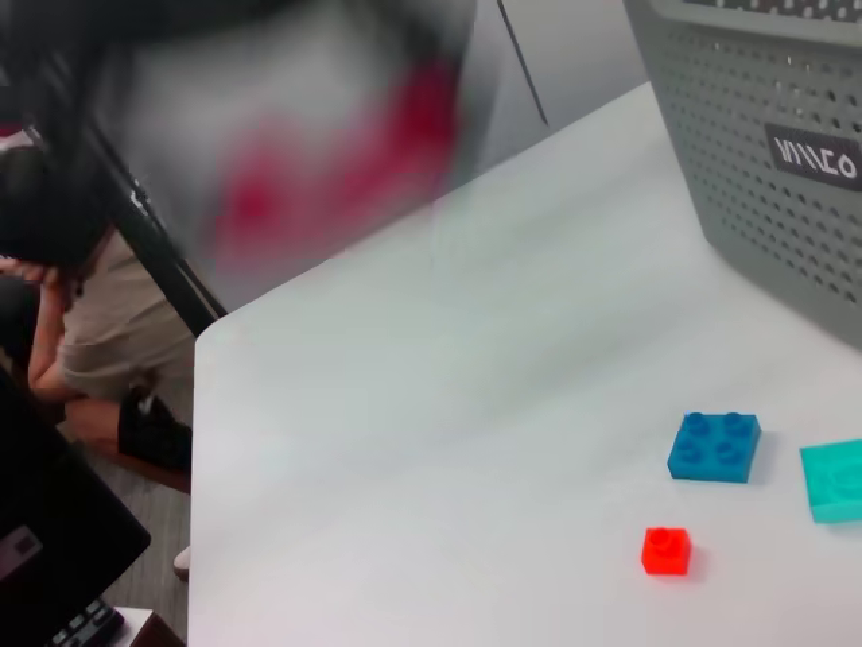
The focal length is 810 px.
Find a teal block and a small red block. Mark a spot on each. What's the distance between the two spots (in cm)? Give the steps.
Teal block: pixel (835, 481), depth ≈ 30.6 cm
Small red block: pixel (666, 550), depth ≈ 31.7 cm
Gap across the image ≈ 6.6 cm
Depth gap = 31.7 - 30.6 = 1.1 cm
Total distance = √(gap across the image² + depth gap²) = √(6.6² + 1.1²) = 6.7 cm
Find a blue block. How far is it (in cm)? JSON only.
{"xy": [714, 448], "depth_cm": 34.6}
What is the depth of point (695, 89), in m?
0.378
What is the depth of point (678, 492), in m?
0.349
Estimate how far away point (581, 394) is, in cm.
42.8
